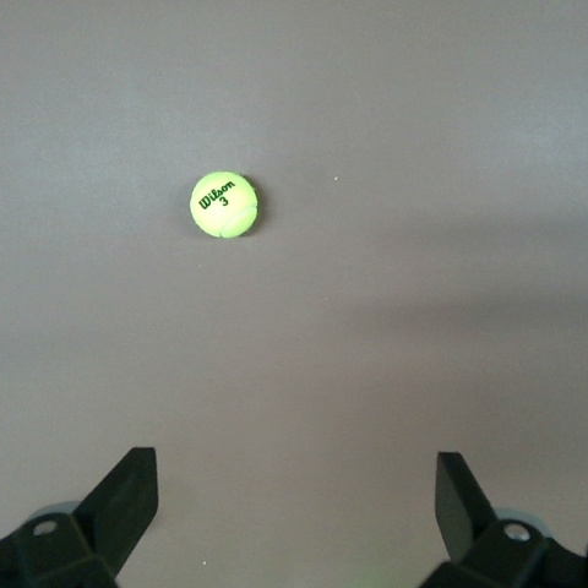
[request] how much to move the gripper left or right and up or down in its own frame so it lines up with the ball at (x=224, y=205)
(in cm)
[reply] Move the gripper 9.2 cm left and 12.8 cm up.
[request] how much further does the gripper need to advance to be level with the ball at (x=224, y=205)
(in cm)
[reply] Approximately 31.9 cm.
